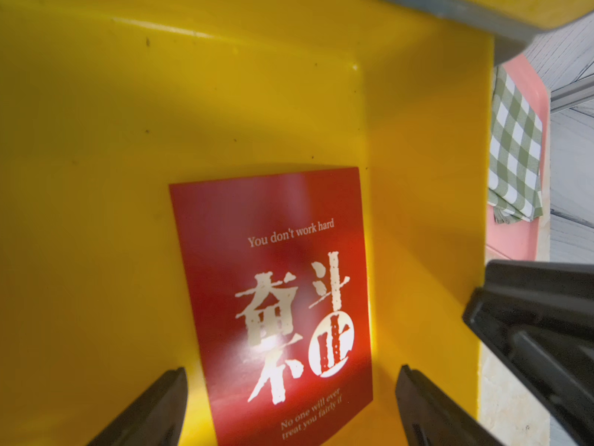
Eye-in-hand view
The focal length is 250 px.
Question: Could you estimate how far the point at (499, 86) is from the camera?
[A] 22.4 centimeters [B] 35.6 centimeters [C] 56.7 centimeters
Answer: [B]

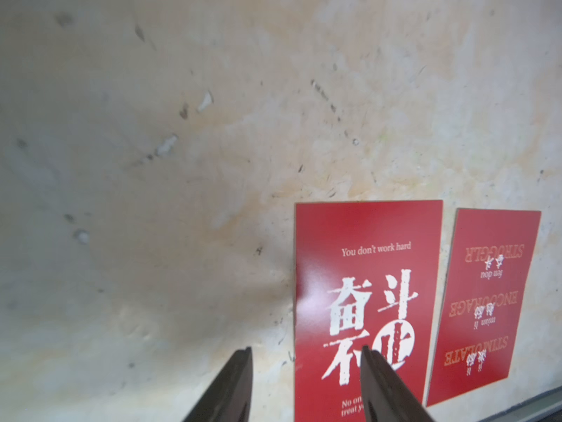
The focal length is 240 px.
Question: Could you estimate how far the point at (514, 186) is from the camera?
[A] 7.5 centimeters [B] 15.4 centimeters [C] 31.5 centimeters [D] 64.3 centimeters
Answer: [B]

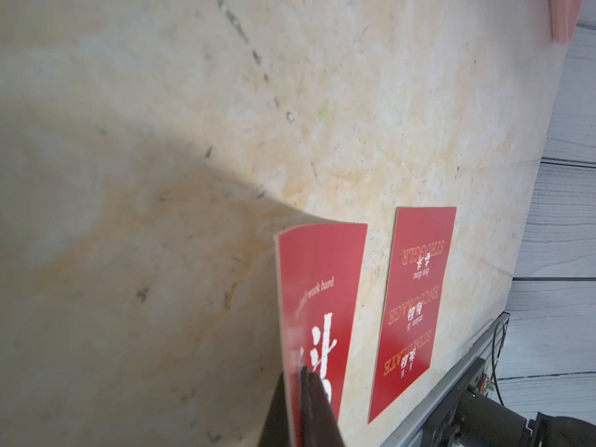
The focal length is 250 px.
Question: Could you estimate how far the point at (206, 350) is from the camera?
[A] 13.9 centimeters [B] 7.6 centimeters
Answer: [B]

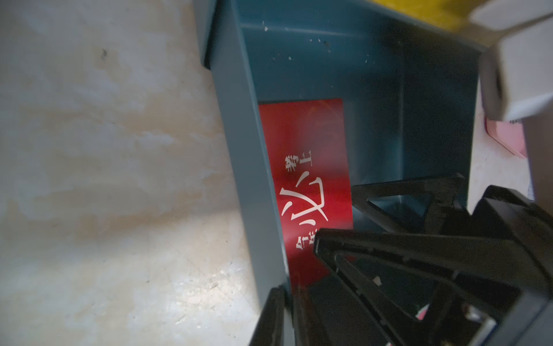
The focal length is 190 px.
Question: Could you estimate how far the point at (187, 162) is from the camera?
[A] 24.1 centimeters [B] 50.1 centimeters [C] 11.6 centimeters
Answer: [C]

